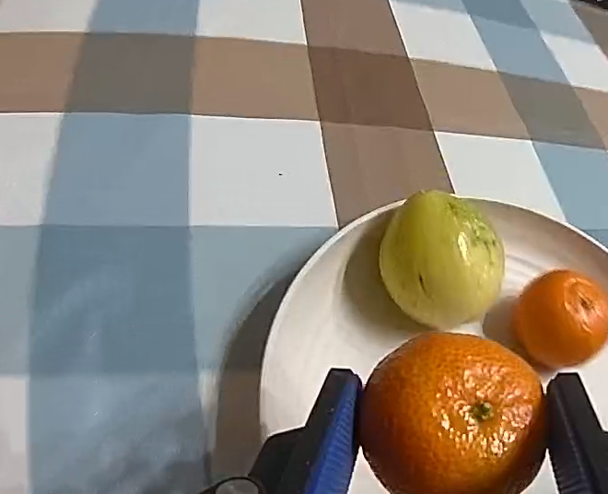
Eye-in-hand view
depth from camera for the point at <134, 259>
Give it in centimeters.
Maybe 25.1 centimeters.

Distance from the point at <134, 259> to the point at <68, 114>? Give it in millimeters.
Straight line: 100 millimeters.

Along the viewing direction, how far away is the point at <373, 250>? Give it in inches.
10.0 inches or so.

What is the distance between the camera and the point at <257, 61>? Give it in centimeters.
34.2 centimeters.

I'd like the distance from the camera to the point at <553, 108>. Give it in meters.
The point at <553, 108> sits about 0.389 meters away.

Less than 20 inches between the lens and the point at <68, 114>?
Yes.

